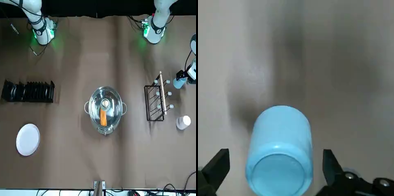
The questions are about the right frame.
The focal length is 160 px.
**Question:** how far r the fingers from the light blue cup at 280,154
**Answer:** 3.6 cm.

